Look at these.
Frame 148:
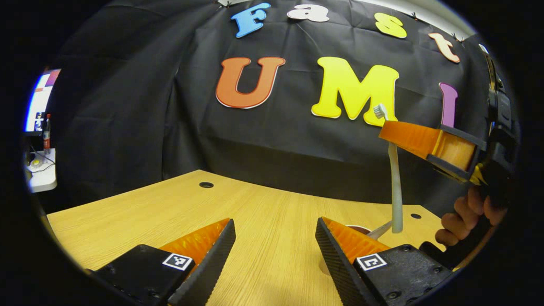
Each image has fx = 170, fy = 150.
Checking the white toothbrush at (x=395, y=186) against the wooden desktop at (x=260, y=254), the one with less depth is the white toothbrush.
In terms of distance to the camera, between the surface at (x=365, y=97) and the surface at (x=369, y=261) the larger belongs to the surface at (x=365, y=97).
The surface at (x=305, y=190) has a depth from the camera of 628 mm.
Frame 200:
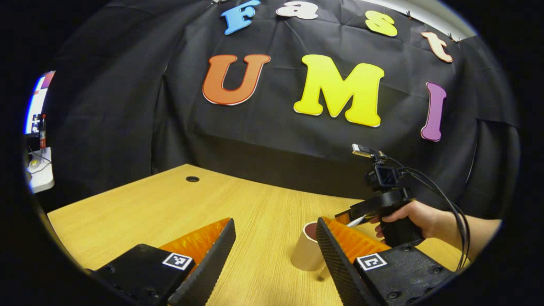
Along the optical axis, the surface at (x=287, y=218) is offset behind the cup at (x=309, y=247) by 199 mm.
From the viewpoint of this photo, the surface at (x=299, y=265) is 237 mm away.
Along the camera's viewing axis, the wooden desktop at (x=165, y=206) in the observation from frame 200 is 351 mm out.
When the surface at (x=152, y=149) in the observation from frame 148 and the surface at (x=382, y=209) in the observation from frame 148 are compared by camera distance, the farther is the surface at (x=152, y=149) in the observation from frame 148.
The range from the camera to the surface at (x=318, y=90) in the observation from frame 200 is 593 mm.
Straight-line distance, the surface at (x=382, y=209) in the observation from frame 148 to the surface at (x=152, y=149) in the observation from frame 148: 962 mm.
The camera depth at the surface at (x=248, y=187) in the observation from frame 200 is 592 mm.
